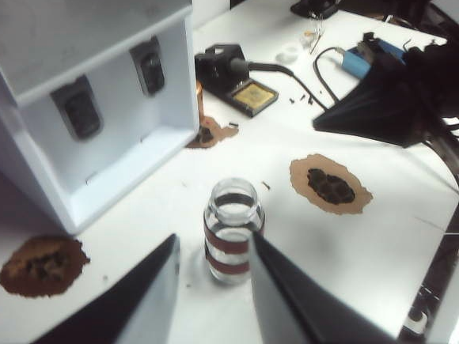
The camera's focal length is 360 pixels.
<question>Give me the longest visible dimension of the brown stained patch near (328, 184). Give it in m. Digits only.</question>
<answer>0.112</answer>
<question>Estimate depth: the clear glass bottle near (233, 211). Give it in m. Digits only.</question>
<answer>0.335</answer>
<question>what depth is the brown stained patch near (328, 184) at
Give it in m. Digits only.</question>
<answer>0.490</answer>
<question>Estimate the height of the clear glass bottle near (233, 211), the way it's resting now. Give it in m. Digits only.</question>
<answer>0.122</answer>
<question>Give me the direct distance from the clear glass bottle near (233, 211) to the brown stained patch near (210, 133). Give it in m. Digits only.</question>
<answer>0.250</answer>
